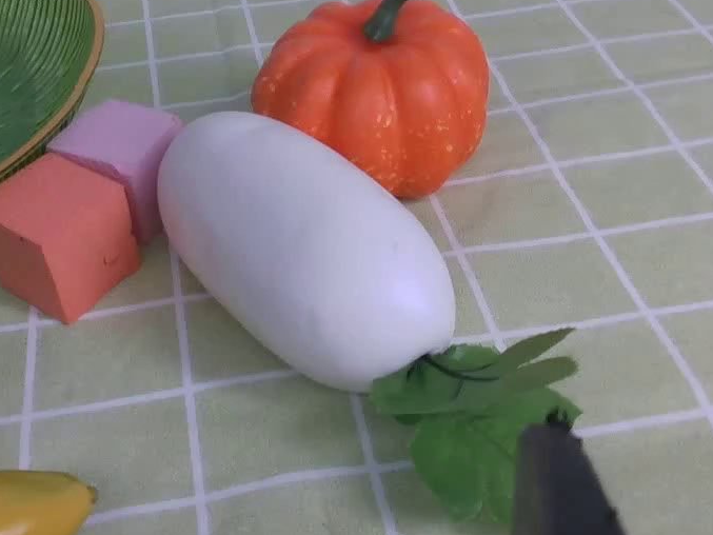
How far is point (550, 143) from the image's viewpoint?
0.372 meters

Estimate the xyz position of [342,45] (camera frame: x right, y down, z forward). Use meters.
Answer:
(-0.005, -0.075, 0.324)

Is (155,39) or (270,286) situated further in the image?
(155,39)

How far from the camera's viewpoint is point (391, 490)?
0.836 feet

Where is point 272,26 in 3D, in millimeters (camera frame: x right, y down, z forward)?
(-40, -113, 446)

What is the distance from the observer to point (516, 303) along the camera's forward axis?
30.8 centimetres

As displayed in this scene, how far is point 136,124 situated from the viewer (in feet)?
1.067

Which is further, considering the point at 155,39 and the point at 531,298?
the point at 155,39

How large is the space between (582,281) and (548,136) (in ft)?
0.269

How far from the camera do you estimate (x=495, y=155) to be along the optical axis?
1.208ft

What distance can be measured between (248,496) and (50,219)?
0.105 metres

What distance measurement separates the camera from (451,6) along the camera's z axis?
1.497 feet

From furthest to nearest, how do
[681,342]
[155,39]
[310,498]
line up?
[155,39]
[681,342]
[310,498]

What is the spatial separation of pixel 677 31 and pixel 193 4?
224mm

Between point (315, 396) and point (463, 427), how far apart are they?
5.6 cm

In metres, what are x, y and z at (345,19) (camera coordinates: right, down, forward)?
(-0.004, -0.088, 0.340)

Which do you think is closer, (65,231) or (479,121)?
(65,231)

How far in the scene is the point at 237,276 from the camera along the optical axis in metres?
0.266

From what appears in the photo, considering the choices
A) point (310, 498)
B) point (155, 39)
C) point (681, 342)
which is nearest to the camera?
point (310, 498)

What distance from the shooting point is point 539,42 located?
0.429 m

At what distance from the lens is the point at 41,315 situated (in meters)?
0.305

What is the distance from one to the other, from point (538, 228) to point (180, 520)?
0.526ft

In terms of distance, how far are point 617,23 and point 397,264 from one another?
24.1 centimetres
